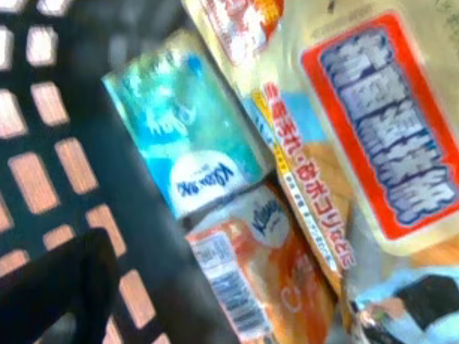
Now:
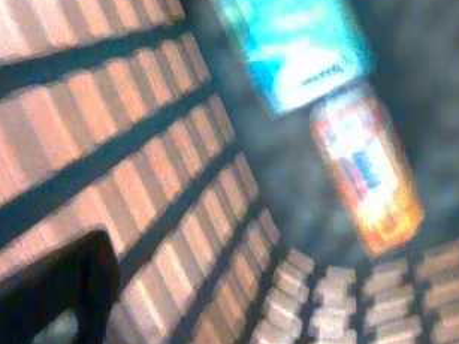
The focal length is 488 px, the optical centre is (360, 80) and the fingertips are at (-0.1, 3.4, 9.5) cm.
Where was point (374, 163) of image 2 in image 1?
[252, 288]
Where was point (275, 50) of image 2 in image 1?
[161, 150]
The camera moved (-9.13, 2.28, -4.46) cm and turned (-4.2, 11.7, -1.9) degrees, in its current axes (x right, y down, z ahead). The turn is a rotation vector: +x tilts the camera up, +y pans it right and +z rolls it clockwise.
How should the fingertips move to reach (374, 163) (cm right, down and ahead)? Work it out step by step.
Match in image 1: (252, 288)
Lens distortion: small
Without the rotation = (252, 288) rotated by (4.2, -11.7, 1.9) degrees = (139, 254)
Disparity in x = 139 − 374 = -235 px
Pixels from centre = 139 − 360 = -221 px
Depth = (focal length × move right − pixels from centre × move ahead) / disparity = (488 × (-9.13) − (-221) × (-4.46)) / (-235) = (-4455.44 − 985.66) / (-235) = -5441.1 / (-235) = 23.2 cm
Right of the camera = (x − centre x) × depth / focal length = (374 − 360) × 23.2 / 488 = 0.7 cm
Down from the camera = (y − centre y) × depth / focal length = (163 − 80) × 23.2 / 488 = 3.9 cm
Offset = (right, down, depth) − fingertips = (0.7, 3.9, 23.2) − (-0.1, 3.4, 9.5) = (0.8, 0.5, 13.7) cm
Would the fingertips close on that exact spot? no
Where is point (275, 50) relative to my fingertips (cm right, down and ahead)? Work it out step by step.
Match in image 1: (161, 150)
Lens distortion: small
Without the rotation = (161, 150) rotated by (4.2, -11.7, 1.9) degrees = (33, 111)
Disparity in x = 33 − 275 = -242 px
Pixels from centre = 33 − 360 = -327 px
Depth = (focal length × move right − pixels from centre × move ahead) / disparity = (488 × (-9.13) − (-327) × (-4.46)) / (-242) = (-4455.44 − 1458.42) / (-242) = -5913.86 / (-242) = 24.4 cm
Right of the camera = (x − centre x) × depth / focal length = (275 − 360) × 24.4 / 488 = -4.2 cm
Down from the camera = (y − centre y) × depth / focal length = (50 − 80) × 24.4 / 488 = -1.5 cm
Offset = (right, down, depth) − fingertips = (-4.2, -1.5, 24.4) − (-0.1, 3.4, 9.5) = (-4.1, -4.9, 14.9) cm
Would the fingertips close on that exact spot? no
